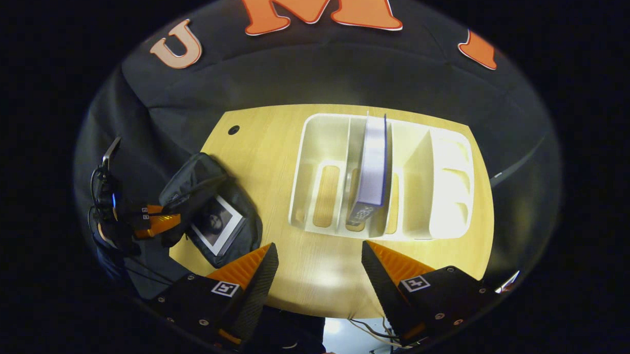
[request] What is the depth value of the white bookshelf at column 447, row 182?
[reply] Approximately 227mm.
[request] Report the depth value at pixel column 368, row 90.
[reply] Approximately 434mm.
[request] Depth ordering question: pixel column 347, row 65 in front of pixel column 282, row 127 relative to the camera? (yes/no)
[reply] Yes.
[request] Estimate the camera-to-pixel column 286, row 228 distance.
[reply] Approximately 400mm.
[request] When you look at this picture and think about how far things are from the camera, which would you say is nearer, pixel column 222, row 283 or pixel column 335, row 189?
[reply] Pixel column 222, row 283.
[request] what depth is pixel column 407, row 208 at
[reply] Approximately 358mm.
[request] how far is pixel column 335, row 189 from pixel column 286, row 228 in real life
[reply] Approximately 173mm.
